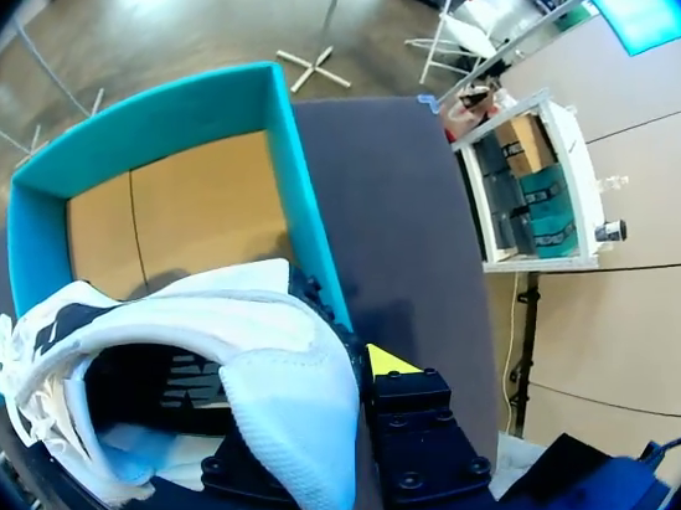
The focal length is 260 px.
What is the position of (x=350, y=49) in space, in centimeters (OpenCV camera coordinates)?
(5.3, -130.6, 128.0)

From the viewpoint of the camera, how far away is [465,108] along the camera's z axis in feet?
3.850

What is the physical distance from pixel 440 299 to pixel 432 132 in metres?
0.299

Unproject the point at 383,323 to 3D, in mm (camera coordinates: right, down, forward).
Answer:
(63, 100, 369)

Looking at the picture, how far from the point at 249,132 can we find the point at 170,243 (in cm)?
18.4

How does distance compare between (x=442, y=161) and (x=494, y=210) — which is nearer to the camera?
(x=442, y=161)

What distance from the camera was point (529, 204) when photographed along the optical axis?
1047mm

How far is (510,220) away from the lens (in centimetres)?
118.6

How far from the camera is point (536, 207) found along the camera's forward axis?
101.1cm

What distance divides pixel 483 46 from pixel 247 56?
1.436 metres

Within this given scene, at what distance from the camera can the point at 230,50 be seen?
1.082 m

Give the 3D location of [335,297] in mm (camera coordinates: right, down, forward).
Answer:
(-4, 34, 208)

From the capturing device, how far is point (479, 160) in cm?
128.2

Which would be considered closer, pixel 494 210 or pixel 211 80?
pixel 211 80

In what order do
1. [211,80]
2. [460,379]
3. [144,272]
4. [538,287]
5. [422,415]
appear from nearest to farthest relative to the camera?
[422,415] → [211,80] → [144,272] → [460,379] → [538,287]

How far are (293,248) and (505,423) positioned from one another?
231.0 centimetres

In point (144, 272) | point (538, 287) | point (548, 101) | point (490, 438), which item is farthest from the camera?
point (538, 287)

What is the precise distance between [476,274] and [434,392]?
417mm

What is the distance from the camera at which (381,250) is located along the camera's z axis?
0.376 metres

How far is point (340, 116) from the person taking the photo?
1.219 feet

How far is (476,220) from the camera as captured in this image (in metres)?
1.403

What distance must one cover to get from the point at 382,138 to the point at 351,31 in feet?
5.286

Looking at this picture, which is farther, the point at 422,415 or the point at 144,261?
the point at 144,261
